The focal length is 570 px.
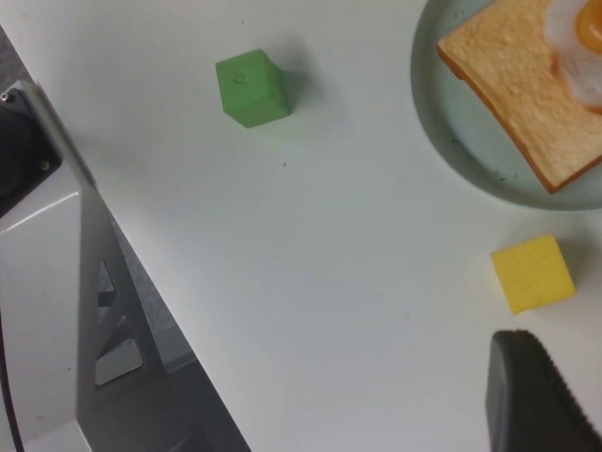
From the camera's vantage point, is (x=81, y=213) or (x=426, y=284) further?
(x=81, y=213)

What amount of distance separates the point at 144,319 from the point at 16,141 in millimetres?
217

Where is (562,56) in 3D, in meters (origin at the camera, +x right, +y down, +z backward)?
(0.150, -0.097, -0.320)

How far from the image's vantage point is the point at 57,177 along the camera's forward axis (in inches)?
17.83

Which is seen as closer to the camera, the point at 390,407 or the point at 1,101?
the point at 390,407

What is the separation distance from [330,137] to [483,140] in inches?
4.01

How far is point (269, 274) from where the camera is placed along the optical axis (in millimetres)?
389

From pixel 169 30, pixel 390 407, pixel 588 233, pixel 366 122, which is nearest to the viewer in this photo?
pixel 588 233

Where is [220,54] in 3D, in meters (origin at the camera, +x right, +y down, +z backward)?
(-0.059, -0.126, -0.428)

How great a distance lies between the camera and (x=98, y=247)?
0.478m

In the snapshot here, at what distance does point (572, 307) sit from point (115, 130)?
0.348m

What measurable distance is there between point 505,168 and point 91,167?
0.308 meters

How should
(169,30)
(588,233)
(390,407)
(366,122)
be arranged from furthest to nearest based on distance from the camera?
(169,30), (366,122), (390,407), (588,233)

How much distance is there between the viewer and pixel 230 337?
0.393m

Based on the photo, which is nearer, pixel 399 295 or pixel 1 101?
pixel 399 295

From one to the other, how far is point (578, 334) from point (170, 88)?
1.081ft

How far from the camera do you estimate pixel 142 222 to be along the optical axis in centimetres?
43.2

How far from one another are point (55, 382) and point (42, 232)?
0.463 ft

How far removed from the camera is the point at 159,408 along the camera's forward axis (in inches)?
25.17

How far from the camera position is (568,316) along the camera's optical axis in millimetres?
318

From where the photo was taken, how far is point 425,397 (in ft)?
1.117

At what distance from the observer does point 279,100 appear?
1.259ft

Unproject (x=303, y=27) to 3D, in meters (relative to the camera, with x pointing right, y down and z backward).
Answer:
(0.002, -0.140, -0.407)
